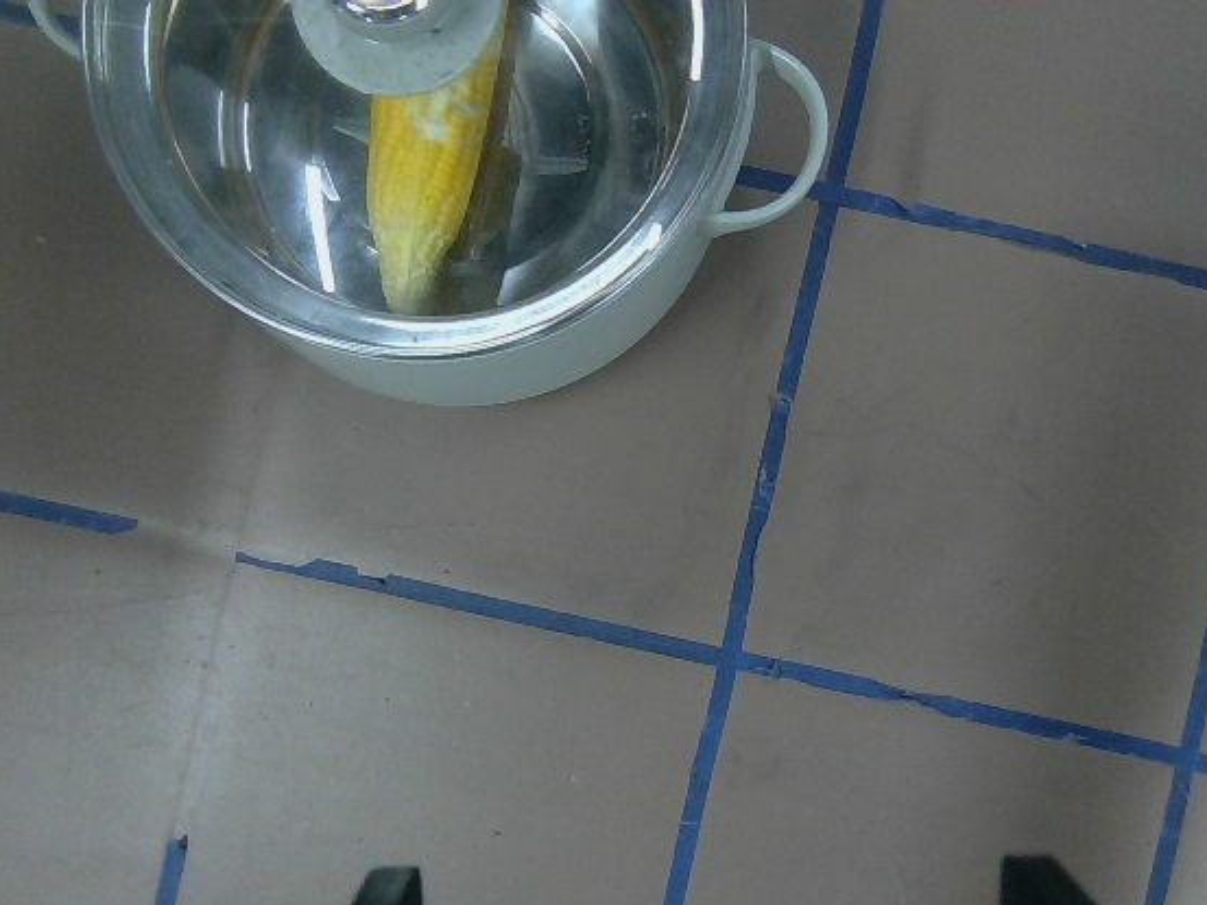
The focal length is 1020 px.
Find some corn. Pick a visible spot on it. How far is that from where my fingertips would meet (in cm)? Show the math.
Where the fingertips would meet: at (705, 888), depth ≈ 16.0 cm
Corn: at (424, 136), depth ≈ 40.7 cm
Ahead = object depth − fingertip depth = 40.7 − 16.0 = 24.7 cm
Right of the fingertips ≈ -9.4 cm
Down from the fingertips ≈ -21.3 cm
Straight-line distance = √(ahead² + right² + down²) = √(24.7² + (-9.4)² + (-21.3)²) = 33.9 cm
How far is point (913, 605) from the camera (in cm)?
50.9
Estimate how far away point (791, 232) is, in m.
0.51
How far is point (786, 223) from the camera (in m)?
0.51
